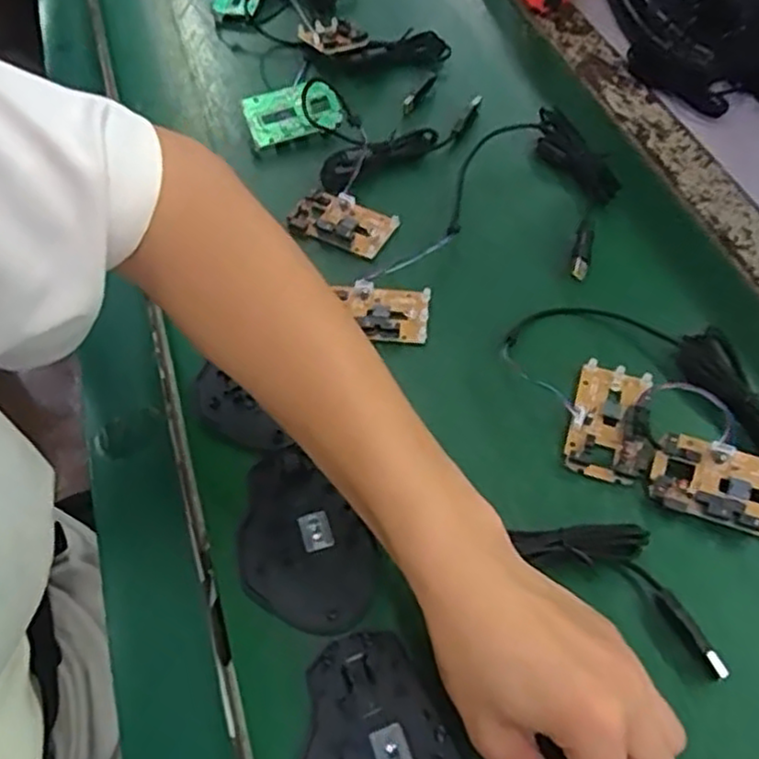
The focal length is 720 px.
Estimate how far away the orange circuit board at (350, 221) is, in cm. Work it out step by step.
Opposite edges: (295, 206), (389, 238)
Real size: about 7.5 cm
Size in pixels = sqrt((389 - 295)^2 + (238 - 206)^2) = 99 px
Depth = focal length * real size / size in pixels = 720 * 7.5 / 99 = 54.5 cm
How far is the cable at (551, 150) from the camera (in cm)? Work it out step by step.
Opposite edges: (356, 284), (606, 163)
Real size: about 20.5 cm
Size in pixels = sqrt((606 - 356)^2 + (284 - 163)^2) = 278 px
Depth = focal length * real size / size in pixels = 720 * 20.5 / 278 = 53.1 cm
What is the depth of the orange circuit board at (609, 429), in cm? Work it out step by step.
Opposite edges: (595, 359), (595, 479)
Real size: about 7.3 cm
Size in pixels = 479 - 359 = 120 px
Depth = focal length * real size / size in pixels = 720 * 7.3 / 120 = 43.8 cm
